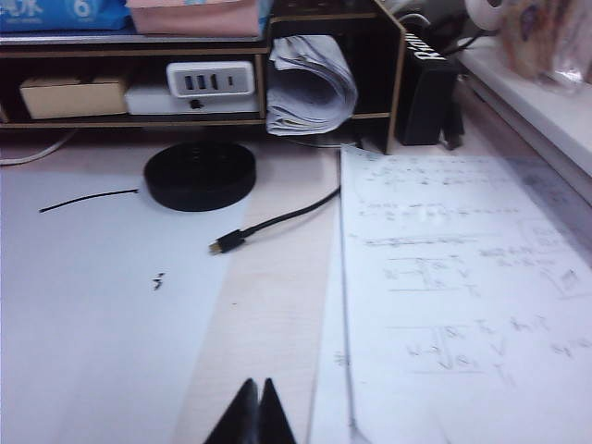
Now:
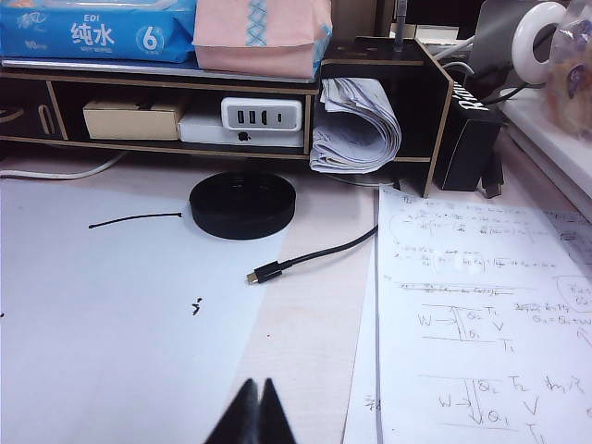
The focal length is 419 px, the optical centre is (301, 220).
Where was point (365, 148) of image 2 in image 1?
[322, 107]
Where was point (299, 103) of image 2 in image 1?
[249, 63]
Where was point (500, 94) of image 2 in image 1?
[458, 45]
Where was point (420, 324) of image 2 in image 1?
[387, 278]
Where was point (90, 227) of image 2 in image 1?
[41, 211]
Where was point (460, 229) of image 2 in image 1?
[423, 183]
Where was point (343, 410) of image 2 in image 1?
[313, 369]
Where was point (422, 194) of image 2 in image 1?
[384, 151]
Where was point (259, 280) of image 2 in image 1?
[223, 250]
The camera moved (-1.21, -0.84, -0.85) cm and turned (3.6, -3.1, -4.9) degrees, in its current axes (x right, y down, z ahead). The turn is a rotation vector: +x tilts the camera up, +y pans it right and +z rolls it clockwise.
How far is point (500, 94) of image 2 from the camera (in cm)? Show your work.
Match in image 1: (458, 45)
Lens distortion: small
Without the rotation = (458, 45) rotated by (-3.6, 3.1, 4.9) degrees = (494, 86)
Disparity in y = 86 - 94 = -8 px, too small to triangulate
Estimated depth: about 58.3 cm
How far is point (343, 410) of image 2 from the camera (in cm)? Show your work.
Match in image 1: (313, 369)
Lens distortion: small
Without the rotation = (313, 369) rotated by (-3.6, 3.1, 4.9) degrees = (322, 401)
Disparity in x = 322 - 343 = -21 px
Pixels from centre = 322 - 301 = 21 px
Depth = (focal length * move right - pixels from centre * move ahead) / disparity = (419 * (-1.21) - 21 * (-0.85)) / (-21) = (-506.99 - (-17.85)) / (-21) = -489.14 / (-21) = 23.3 cm
